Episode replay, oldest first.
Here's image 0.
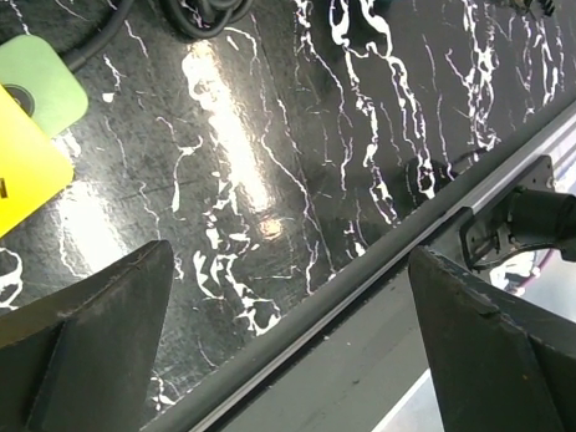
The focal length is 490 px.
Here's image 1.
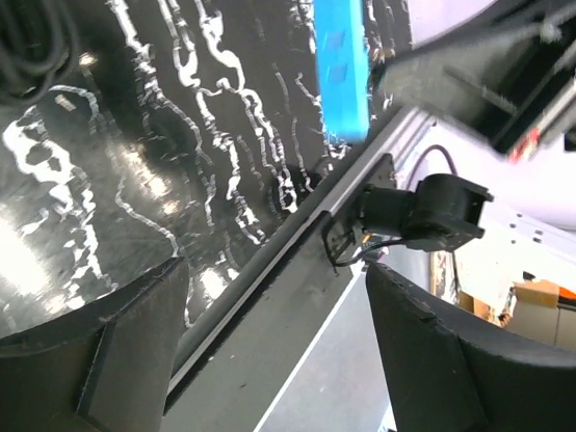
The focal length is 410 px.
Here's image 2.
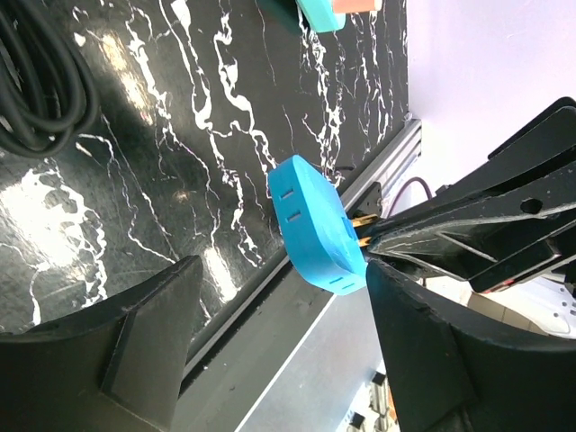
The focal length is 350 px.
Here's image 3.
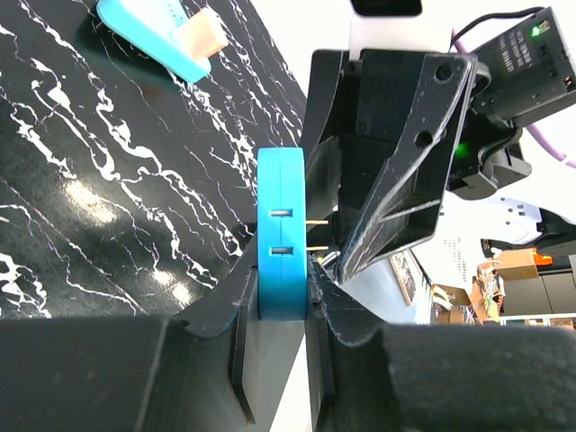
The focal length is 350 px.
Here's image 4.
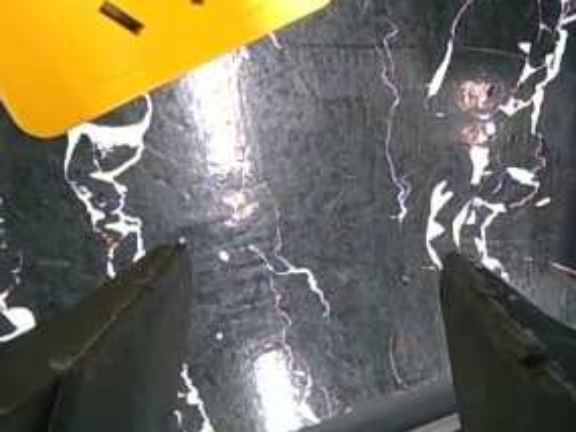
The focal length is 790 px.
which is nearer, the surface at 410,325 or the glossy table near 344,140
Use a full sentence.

Between the surface at 410,325 and the glossy table near 344,140, the one closer to the camera is the glossy table near 344,140.

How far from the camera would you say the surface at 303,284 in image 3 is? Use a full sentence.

In camera coordinates, the surface at 303,284 in image 3 has a depth of 11.5cm.

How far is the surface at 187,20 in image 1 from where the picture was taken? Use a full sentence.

The surface at 187,20 in image 1 lies at roughly 30.4cm from the camera.

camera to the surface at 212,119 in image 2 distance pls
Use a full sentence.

The surface at 212,119 in image 2 has a depth from the camera of 29.8cm.

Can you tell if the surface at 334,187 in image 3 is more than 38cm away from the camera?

Nope

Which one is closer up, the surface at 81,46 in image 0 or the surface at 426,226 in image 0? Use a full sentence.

Of the surface at 81,46 in image 0 and the surface at 426,226 in image 0, the camera is closer to the surface at 81,46 in image 0.

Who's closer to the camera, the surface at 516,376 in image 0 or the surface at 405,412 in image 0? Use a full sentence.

Of the surface at 516,376 in image 0 and the surface at 405,412 in image 0, the shallower in depth is the surface at 516,376 in image 0.

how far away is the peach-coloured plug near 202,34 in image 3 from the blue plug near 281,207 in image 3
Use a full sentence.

From the blue plug near 281,207 in image 3 to the peach-coloured plug near 202,34 in image 3 it is 35.7cm.

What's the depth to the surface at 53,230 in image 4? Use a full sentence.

The surface at 53,230 in image 4 has a depth from the camera of 23.3cm.

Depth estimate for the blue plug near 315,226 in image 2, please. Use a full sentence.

The blue plug near 315,226 in image 2 sits 14.6cm from the camera.

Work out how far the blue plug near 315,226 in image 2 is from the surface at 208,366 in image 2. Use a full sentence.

Going straight from the blue plug near 315,226 in image 2 to the surface at 208,366 in image 2 covers 27.8cm.

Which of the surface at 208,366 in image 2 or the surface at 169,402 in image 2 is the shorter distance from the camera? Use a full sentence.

Of the surface at 169,402 in image 2 and the surface at 208,366 in image 2, the one nearer the lens is the surface at 169,402 in image 2.

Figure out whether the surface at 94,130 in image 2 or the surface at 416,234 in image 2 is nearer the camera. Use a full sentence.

Looking at the surface at 416,234 in image 2 and the surface at 94,130 in image 2, what sits nearer the lens is the surface at 416,234 in image 2.

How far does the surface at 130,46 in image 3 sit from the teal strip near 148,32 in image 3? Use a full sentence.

Measured in 3D, the distance from the teal strip near 148,32 in image 3 to the surface at 130,46 in image 3 is 4.3cm.

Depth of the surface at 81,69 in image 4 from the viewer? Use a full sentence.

From the lens, the surface at 81,69 in image 4 is about 12.5cm away.

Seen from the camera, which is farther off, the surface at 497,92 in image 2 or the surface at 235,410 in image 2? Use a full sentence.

Depth comparison of the surface at 497,92 in image 2 and the surface at 235,410 in image 2: the farther is the surface at 497,92 in image 2.

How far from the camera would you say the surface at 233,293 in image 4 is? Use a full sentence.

From where the picture was taken, the surface at 233,293 in image 4 is about 26.2cm away.

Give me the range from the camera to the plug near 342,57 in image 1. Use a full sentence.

The z-distance from the camera to the plug near 342,57 in image 1 is 16.8cm.

